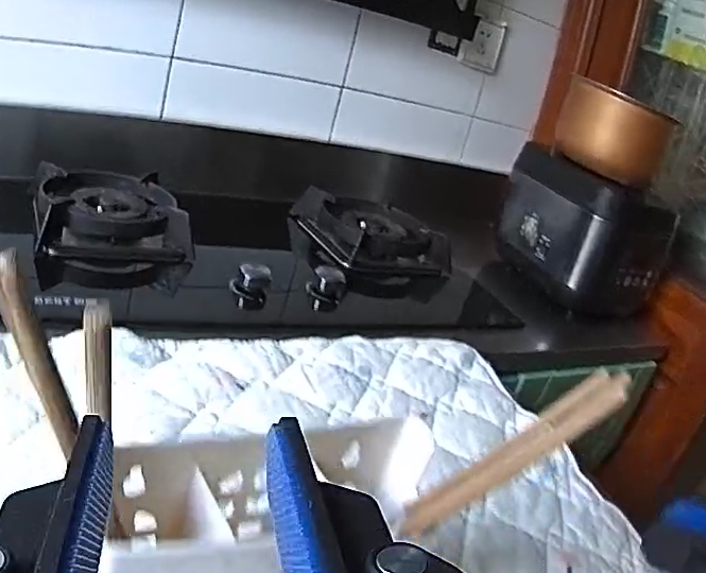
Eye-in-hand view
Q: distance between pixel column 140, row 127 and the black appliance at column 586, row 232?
754 mm
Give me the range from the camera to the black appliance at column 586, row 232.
1034 mm
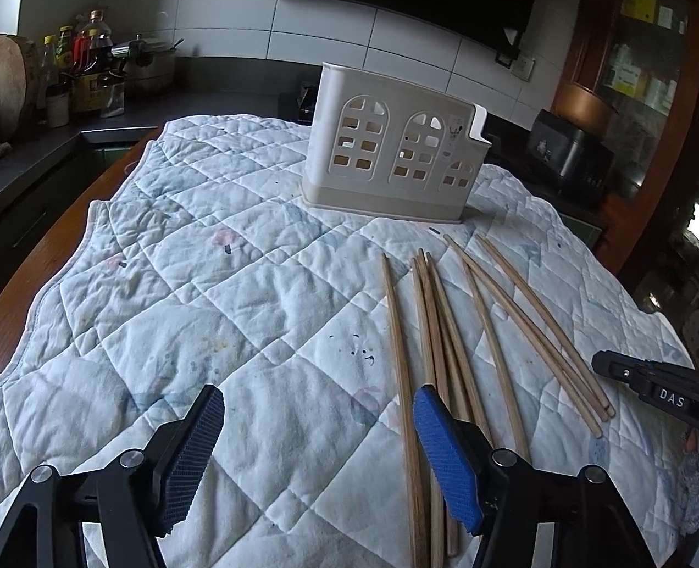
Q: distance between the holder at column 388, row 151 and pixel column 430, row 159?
47 mm
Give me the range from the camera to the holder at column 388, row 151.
308 mm
